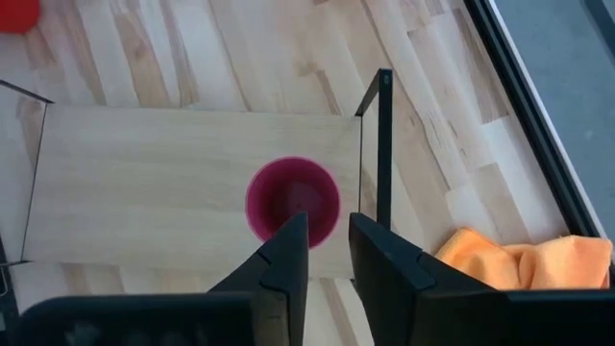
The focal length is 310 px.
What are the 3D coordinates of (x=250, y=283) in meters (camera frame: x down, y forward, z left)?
(0.021, 0.060, 0.011)

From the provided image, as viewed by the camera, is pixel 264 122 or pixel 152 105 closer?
pixel 264 122

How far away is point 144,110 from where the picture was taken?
1.316 feet

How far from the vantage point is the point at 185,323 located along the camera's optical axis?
3.5cm

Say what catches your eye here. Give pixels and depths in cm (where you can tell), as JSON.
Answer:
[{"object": "orange cloth", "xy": [524, 259], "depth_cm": 38.5}, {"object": "pale wood shelf", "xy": [144, 183], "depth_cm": 39.0}, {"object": "magenta cup", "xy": [293, 201]}]

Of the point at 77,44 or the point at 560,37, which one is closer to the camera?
the point at 77,44

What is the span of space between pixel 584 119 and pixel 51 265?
6.259ft

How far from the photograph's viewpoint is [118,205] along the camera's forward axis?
386mm

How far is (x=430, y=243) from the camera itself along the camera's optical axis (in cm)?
41.9

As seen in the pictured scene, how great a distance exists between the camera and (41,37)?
1.503ft

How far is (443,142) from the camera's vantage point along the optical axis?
0.43 meters

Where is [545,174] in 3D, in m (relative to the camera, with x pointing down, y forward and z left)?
(0.001, 0.425, -0.328)

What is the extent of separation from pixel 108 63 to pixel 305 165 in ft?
1.23

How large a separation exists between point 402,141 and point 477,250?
0.17 m

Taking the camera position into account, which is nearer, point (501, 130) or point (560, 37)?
point (501, 130)

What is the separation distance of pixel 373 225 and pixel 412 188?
0.36 m

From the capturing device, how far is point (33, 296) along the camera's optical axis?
412mm

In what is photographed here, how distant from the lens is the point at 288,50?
0.45m
